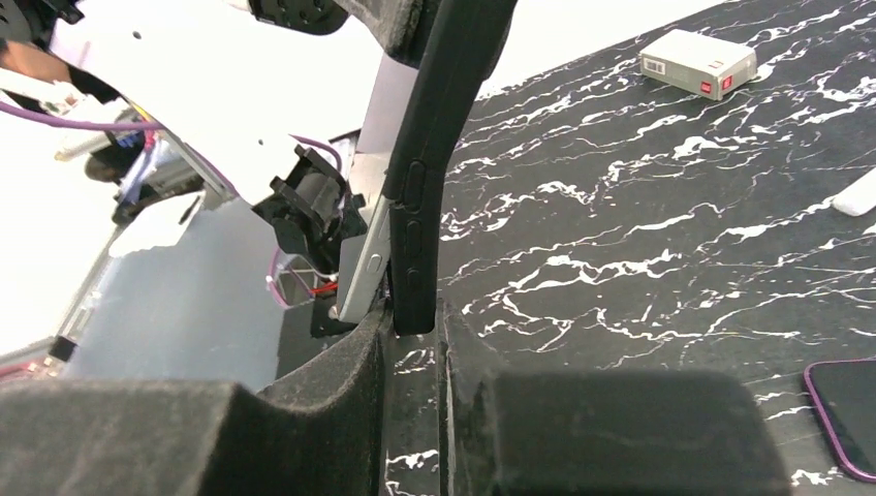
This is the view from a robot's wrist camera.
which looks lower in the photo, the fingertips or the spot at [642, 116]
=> The fingertips.
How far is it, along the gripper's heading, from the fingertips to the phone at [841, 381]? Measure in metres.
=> 0.032 m.
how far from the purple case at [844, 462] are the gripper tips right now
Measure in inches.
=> 11.3 in.
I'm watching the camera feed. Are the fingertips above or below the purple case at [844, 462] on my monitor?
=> Above.
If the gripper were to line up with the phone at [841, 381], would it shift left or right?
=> Right.
